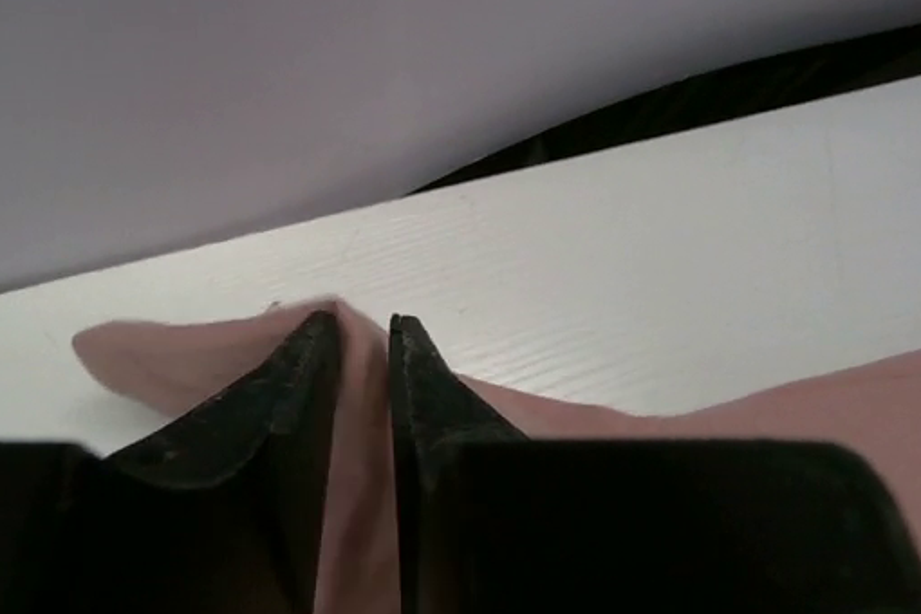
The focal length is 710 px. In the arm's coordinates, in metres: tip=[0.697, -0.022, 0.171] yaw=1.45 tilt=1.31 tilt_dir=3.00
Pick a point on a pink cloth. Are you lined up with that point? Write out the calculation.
Pink cloth: at (903, 410)
Going straight down, the gripper lands at: (343, 444)
Offset right in the picture ≈ 0.247 m
Offset up in the picture ≈ 0.018 m
Picture right, in the arm's axes = (cos(yaw), sin(yaw)) = (cos(1.45), sin(1.45)) = (0.121, 0.993)
Picture up, in the arm's axes = (-sin(yaw), cos(yaw)) = (-0.993, 0.121)
Move = offset right · picture right + offset up · picture up = 0.247 · (0.121, 0.993) + 0.018 · (-0.993, 0.121) = (0.012, 0.247) m
Goal = tip + move = (0.697, -0.022) + (0.012, 0.247) = (0.709, 0.225) m
Distance to move = √(0.012² + 0.247²) = 0.247 m
Lined up (within 0.02 m)? 0.247 ≥ 0.02, so no
